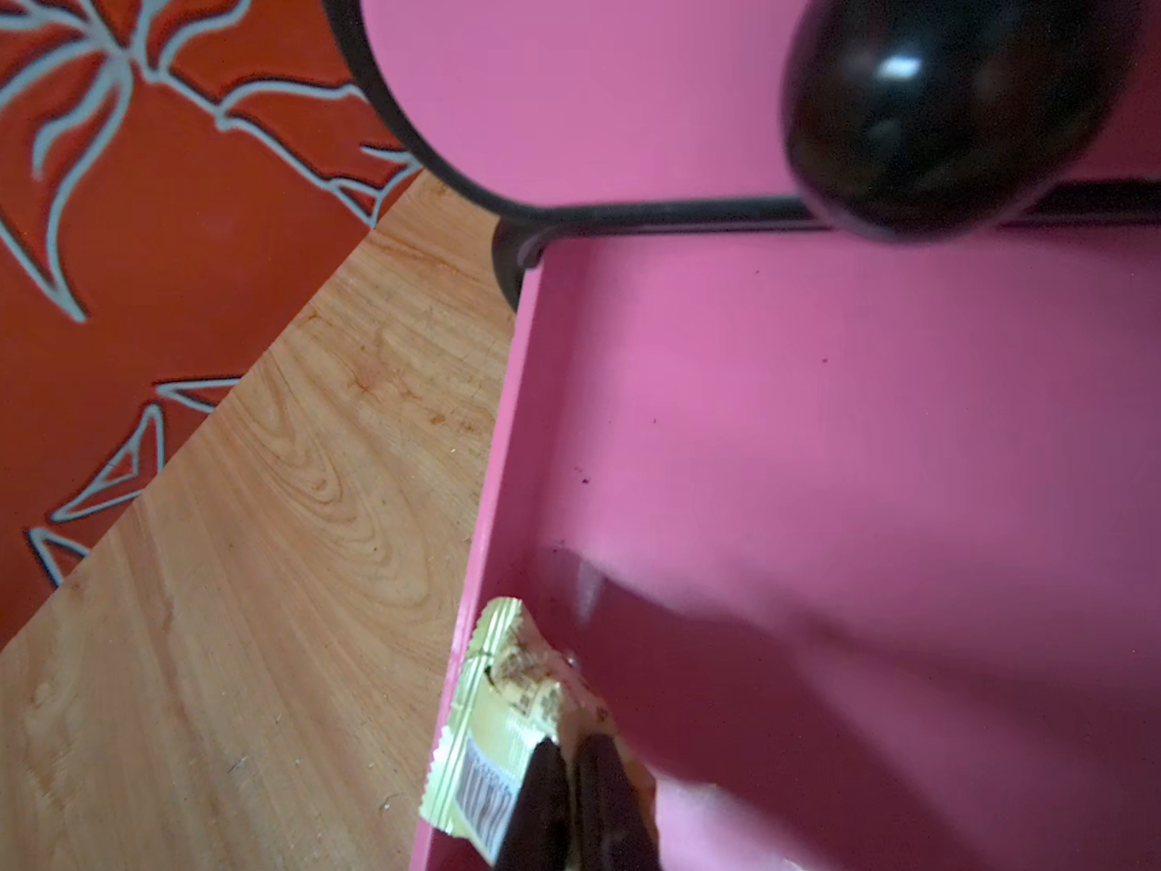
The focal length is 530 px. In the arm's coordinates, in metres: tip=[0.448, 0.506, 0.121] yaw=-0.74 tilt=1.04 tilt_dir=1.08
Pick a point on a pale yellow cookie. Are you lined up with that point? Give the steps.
Pale yellow cookie: at (485, 741)
Spot straight below the gripper: (576, 769)
Gap right in the image ≈ -0.020 m
Gap up in the image ≈ 0.004 m
Image right, in the arm's axes = (cos(yaw), sin(yaw)) = (cos(-0.74), sin(-0.74)) = (0.738, -0.674)
Image up, in the arm's axes = (-sin(yaw), cos(yaw)) = (0.674, 0.738)
Move = gap right * image right + gap up * image up = -0.020 * (0.738, -0.674) + 0.004 * (0.674, 0.738) = (-0.012, 0.016) m
Goal = tip + move = (0.448, 0.506) + (-0.012, 0.016) = (0.436, 0.522) m
Distance to move = sqrt((-0.012)^2 + 0.016^2) = 0.02000 m
Lined up (within 0.02 m)? 0.02000 >= 0.02, so no
